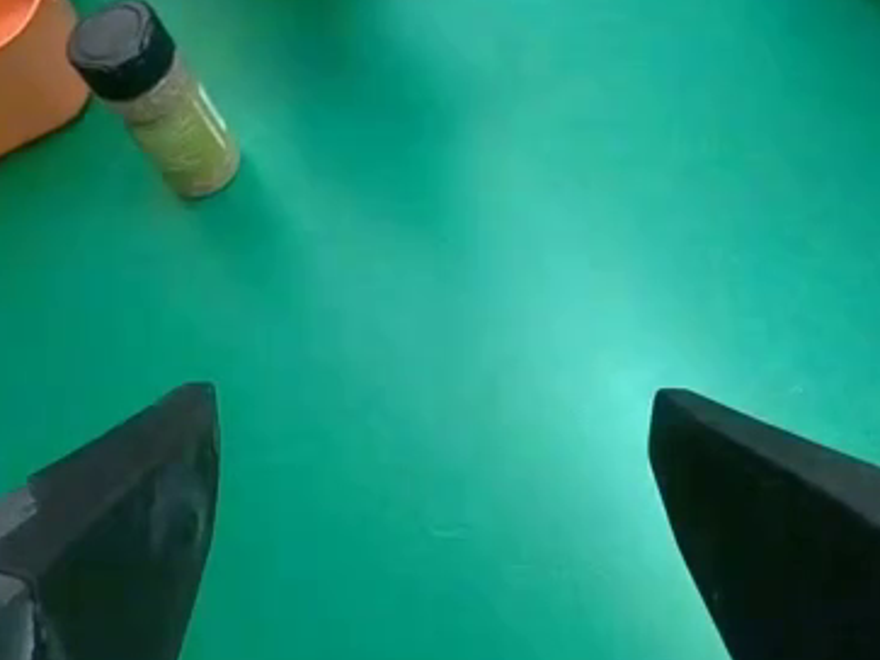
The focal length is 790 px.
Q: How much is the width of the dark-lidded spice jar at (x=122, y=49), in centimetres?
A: 3.8 cm
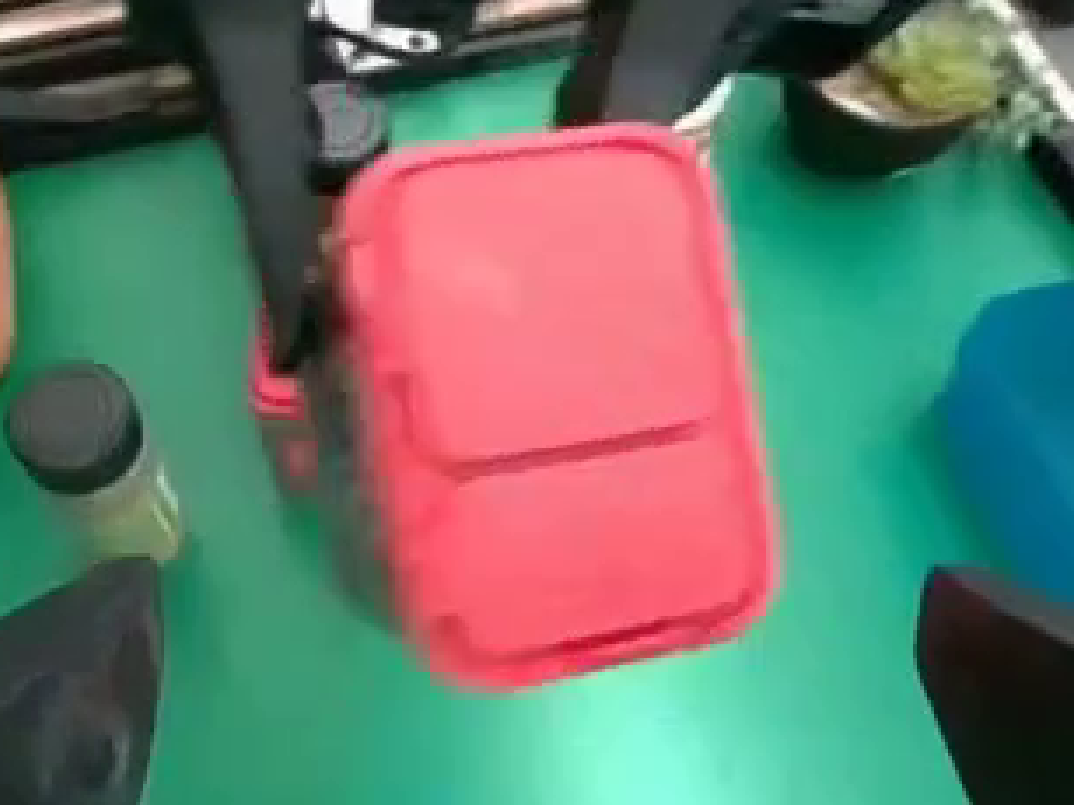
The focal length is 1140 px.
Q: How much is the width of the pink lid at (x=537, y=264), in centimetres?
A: 4.6 cm
